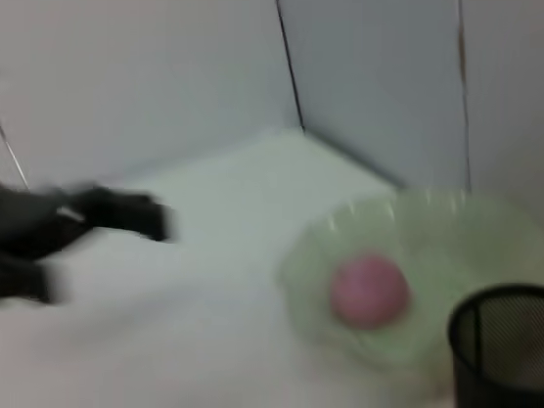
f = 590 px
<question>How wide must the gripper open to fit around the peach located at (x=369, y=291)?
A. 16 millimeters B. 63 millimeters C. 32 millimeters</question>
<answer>B. 63 millimeters</answer>
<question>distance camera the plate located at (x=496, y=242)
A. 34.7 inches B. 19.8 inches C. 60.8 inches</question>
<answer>B. 19.8 inches</answer>
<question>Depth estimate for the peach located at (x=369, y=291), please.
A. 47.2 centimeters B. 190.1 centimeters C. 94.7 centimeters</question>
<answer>A. 47.2 centimeters</answer>
